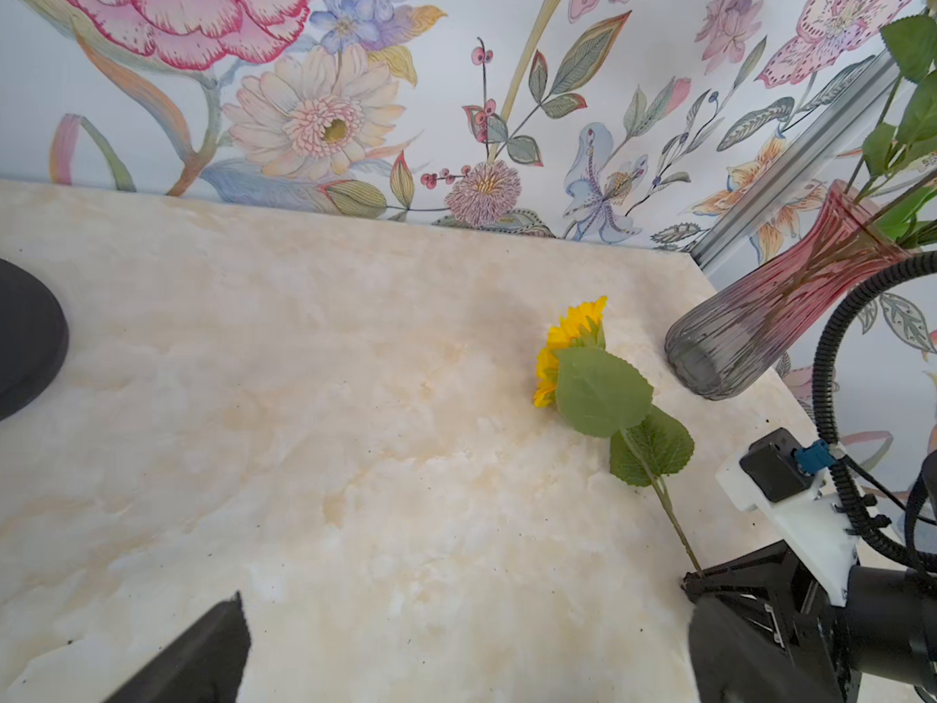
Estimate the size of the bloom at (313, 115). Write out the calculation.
Actual span: about 13.2 cm
Edges: (245, 151), (390, 75)
Span in the image = sqrt((390 - 245)^2 + (151 - 75)^2) = 164 px
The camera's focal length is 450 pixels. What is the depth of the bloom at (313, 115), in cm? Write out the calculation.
Depth = focal length * actual span / span in the image = 450 * 13.2 / 164 = 36.2 cm
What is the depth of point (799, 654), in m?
0.26
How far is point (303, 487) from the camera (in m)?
0.28
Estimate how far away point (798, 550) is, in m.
0.27
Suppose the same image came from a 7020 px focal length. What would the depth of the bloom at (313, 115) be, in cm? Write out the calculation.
Depth = focal length * actual span / span in the image = 7020 * 13.2 / 164 = 565.0 cm
